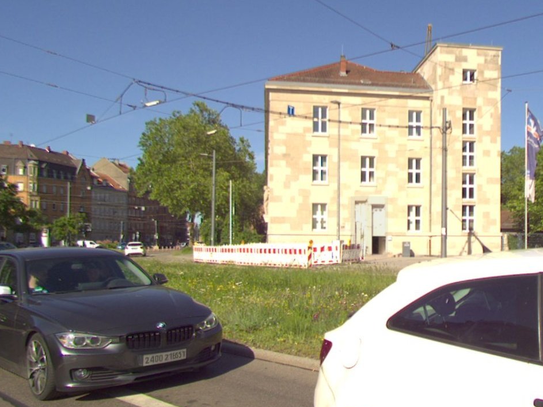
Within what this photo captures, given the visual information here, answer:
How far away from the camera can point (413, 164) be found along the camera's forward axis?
42.6 m

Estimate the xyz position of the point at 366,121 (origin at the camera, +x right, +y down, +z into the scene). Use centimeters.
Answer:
(714, -602, 4275)

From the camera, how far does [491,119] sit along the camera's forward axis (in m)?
41.2

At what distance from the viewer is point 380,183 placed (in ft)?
139

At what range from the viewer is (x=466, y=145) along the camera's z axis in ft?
136

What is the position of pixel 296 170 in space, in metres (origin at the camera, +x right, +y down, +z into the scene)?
(1.90, -2.34, 42.28)

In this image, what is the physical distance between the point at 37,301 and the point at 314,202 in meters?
36.5

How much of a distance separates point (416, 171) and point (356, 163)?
469 centimetres

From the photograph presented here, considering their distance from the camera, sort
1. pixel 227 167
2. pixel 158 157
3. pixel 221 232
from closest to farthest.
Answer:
1. pixel 221 232
2. pixel 158 157
3. pixel 227 167

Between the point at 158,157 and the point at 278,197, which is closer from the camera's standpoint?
the point at 278,197

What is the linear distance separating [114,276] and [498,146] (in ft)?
126

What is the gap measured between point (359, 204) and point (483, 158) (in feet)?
32.4

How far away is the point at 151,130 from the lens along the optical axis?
70.9 m

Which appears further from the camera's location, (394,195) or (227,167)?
(227,167)

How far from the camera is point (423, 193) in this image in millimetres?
42276

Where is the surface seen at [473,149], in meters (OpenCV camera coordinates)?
(14.99, -3.98, 41.20)

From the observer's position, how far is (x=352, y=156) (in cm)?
4238

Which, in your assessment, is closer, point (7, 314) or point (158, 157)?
point (7, 314)

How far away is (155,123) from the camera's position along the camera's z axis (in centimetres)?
7124

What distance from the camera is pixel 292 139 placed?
42.4 m

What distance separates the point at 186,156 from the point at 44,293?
70538mm

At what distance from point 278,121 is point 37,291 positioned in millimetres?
36096

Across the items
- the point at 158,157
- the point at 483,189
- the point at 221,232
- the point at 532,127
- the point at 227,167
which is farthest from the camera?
the point at 227,167
